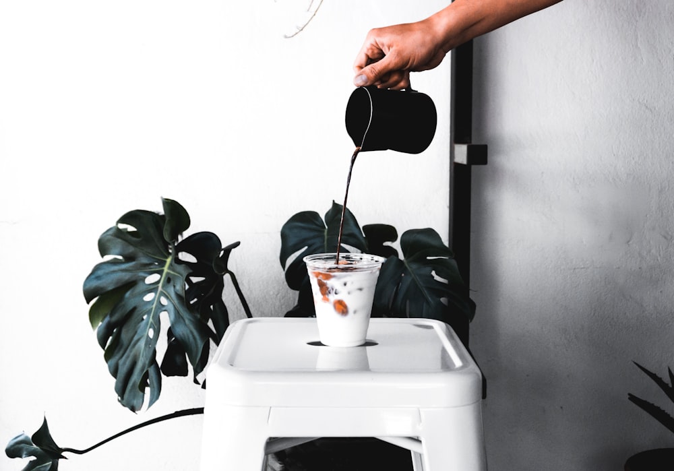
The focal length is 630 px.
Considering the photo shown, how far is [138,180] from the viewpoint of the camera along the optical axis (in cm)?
135

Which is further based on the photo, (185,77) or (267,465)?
(185,77)

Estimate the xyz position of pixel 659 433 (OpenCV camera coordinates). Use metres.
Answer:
(0.74, 0.45, 1.45)

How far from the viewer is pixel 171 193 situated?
1.36 meters

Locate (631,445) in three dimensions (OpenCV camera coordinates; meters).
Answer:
(0.68, 0.48, 1.45)

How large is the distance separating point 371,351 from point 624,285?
0.80 metres

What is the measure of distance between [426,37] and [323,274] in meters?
0.43

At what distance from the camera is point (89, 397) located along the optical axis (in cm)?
140

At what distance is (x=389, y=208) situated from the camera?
1375mm

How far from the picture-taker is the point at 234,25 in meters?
1.32

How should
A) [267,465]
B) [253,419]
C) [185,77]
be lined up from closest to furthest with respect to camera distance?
[253,419] < [267,465] < [185,77]

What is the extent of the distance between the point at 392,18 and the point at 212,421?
3.03 feet

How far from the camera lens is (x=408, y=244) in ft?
3.85

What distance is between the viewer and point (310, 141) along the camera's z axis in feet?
4.45

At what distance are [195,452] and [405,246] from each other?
687 mm

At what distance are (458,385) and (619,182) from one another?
2.76 feet

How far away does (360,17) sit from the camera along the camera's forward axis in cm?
133

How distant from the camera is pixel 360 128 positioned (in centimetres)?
104

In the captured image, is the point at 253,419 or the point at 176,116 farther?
the point at 176,116

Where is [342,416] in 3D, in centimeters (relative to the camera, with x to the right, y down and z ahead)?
(1, 22, 75)

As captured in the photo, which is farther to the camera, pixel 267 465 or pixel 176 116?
pixel 176 116

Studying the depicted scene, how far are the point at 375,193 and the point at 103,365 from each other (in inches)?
27.8

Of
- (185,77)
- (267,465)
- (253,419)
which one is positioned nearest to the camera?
(253,419)
